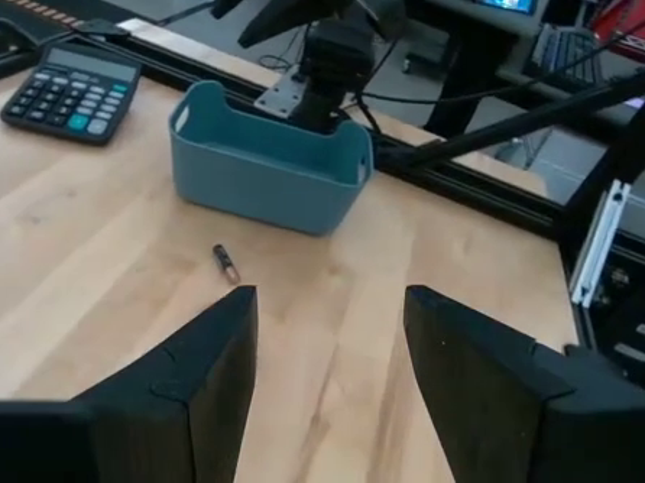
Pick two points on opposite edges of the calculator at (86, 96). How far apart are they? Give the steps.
True span ≈ 11.9 cm
Endpoints: (28, 79), (127, 109)
Span in pixels = sqrt((127 - 28)^2 + (109 - 79)^2) = 103 px
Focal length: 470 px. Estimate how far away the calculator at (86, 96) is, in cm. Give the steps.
Depth = focal length * true span / span in pixels = 470 * 11.9 / 103 = 54.3 cm
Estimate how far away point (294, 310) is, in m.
0.413
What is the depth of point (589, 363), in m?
0.441
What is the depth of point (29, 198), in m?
0.435
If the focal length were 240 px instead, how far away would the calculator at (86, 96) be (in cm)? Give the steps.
Depth = focal length * true span / span in pixels = 240 * 11.9 / 103 = 27.7 cm
